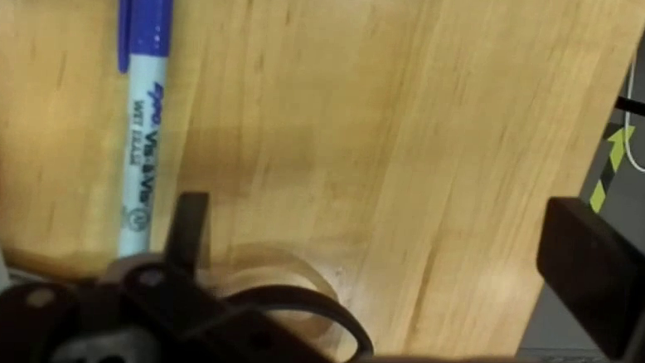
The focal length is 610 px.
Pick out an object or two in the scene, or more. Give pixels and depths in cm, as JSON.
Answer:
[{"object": "table", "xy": [349, 75], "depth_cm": 20.9}]

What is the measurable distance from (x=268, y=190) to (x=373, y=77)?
0.054 metres

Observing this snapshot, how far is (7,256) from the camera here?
0.185 m

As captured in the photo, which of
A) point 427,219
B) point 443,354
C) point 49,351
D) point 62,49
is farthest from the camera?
point 443,354

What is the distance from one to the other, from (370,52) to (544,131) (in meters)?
0.087

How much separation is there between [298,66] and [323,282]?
0.284 ft

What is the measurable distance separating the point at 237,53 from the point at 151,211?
0.057 meters

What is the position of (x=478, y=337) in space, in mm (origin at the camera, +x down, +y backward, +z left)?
(69, -283, -69)

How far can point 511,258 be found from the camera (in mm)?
273

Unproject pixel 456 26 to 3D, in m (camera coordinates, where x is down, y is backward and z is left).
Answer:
(-0.055, -0.219, -0.047)

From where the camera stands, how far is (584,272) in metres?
0.147

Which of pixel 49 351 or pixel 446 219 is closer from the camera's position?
pixel 49 351

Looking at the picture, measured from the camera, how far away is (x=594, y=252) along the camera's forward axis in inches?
5.61

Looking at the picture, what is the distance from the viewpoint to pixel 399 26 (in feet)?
0.689

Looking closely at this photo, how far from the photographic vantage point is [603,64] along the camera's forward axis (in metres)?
0.252

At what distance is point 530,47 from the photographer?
0.234 meters

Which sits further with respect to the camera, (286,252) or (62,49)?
(286,252)

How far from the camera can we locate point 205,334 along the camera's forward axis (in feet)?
0.298
